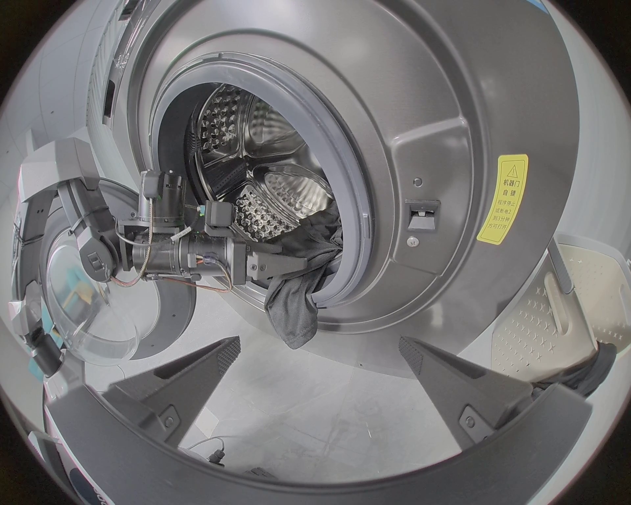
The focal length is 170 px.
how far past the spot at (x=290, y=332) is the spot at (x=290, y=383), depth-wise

0.202 metres.

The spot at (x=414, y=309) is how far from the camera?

0.151 metres.

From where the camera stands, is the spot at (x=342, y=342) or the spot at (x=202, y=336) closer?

The spot at (x=342, y=342).

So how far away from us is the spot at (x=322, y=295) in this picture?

0.213 metres.

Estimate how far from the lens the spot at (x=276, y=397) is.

0.399 metres.

